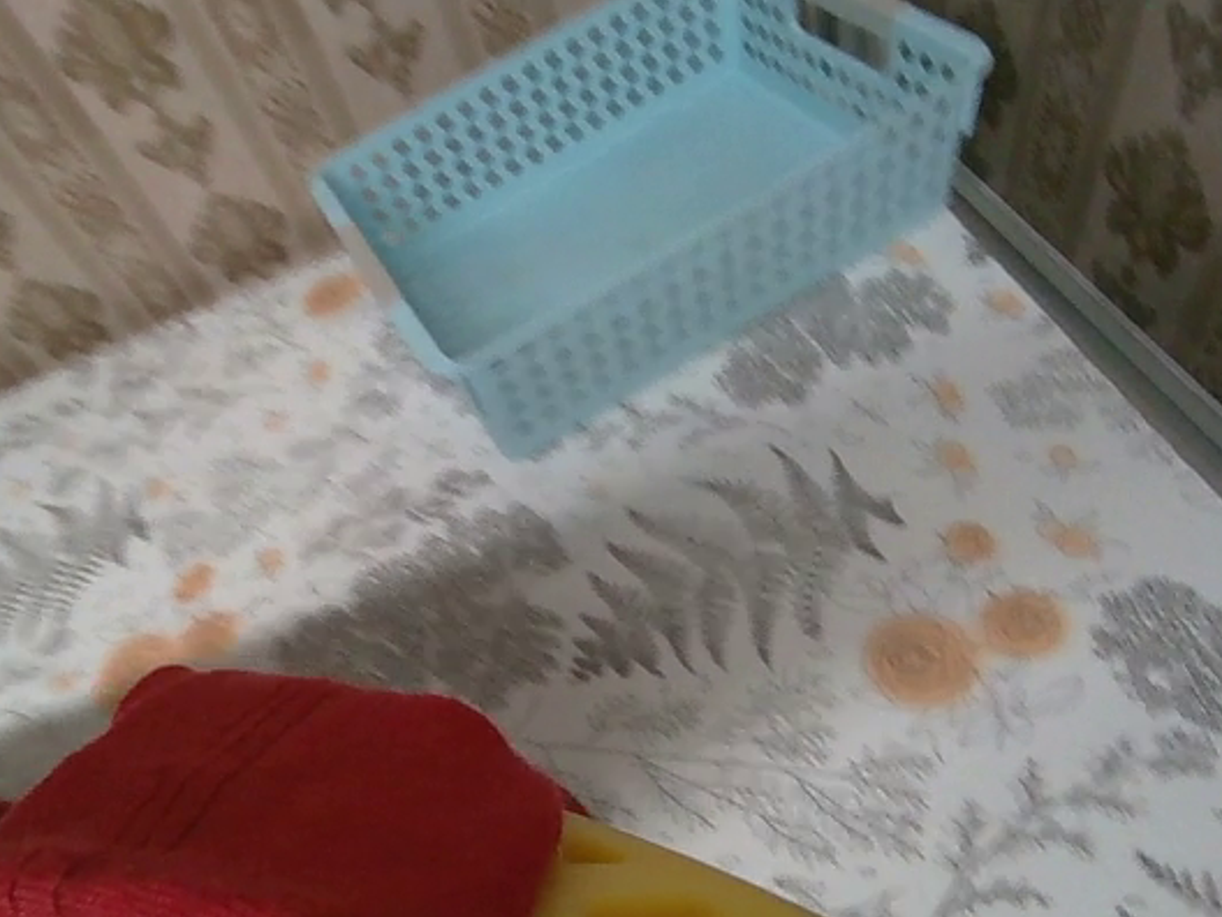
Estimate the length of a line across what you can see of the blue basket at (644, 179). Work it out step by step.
Physical span: about 29.4 cm
Opposite edges: (398, 326), (923, 14)
Span in the image = sqrt((923 - 398)^2 + (326 - 14)^2) = 611 px
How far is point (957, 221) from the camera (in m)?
0.463
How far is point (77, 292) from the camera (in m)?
0.610
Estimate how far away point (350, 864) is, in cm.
7.2
